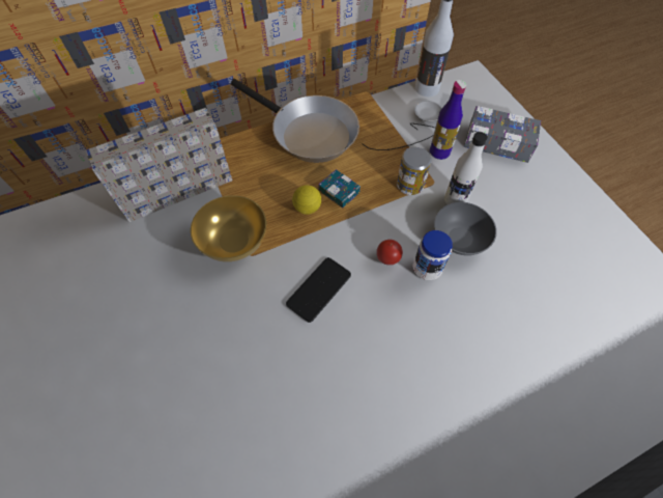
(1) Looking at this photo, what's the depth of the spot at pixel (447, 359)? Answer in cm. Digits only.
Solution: 95.8
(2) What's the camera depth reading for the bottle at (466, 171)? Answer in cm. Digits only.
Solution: 103.5
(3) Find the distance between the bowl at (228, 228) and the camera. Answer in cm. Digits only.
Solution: 112.1
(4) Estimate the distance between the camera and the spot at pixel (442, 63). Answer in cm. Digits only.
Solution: 127.2
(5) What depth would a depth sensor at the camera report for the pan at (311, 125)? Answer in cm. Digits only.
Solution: 130.0
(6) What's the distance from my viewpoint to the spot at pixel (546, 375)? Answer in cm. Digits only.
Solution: 93.9
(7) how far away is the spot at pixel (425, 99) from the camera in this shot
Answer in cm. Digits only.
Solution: 136.2
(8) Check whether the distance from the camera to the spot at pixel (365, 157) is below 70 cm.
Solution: no
